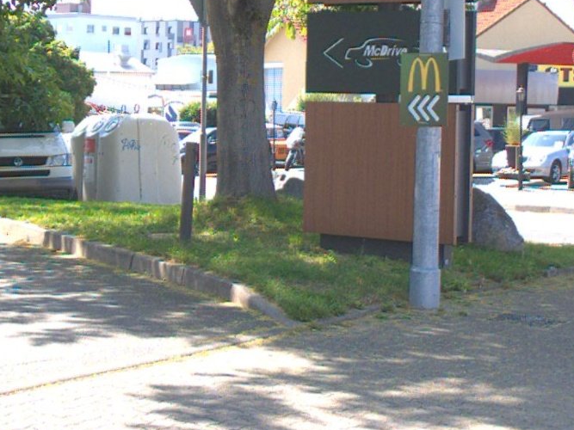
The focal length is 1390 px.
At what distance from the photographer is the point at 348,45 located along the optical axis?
1180 centimetres

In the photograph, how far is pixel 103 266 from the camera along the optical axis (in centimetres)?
1158

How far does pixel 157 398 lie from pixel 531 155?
33810 mm

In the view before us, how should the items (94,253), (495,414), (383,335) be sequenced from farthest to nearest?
(94,253), (383,335), (495,414)

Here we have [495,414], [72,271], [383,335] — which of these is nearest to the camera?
[495,414]

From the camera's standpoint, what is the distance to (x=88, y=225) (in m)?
13.2

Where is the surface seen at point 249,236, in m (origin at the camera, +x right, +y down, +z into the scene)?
(-0.33, 0.19, 12.34)

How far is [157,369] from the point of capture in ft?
24.4

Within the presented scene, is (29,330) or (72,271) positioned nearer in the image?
(29,330)

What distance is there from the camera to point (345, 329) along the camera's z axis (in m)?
8.85

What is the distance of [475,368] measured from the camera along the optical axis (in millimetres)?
7898

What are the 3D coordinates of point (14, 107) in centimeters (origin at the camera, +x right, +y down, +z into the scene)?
(-401, -149, 2019)

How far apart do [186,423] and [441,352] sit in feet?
8.22

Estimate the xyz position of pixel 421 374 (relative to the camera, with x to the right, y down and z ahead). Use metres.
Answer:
(0.73, 0.82, 7.67)

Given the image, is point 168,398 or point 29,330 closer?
point 168,398

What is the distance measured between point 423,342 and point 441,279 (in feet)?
7.28

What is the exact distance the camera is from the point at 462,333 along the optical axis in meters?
8.92

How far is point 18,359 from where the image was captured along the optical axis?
738 centimetres

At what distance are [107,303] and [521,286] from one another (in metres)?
3.61

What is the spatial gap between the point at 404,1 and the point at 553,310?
2913 millimetres

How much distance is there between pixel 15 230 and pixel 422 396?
7.68 metres

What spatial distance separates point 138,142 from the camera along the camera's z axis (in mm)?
21973
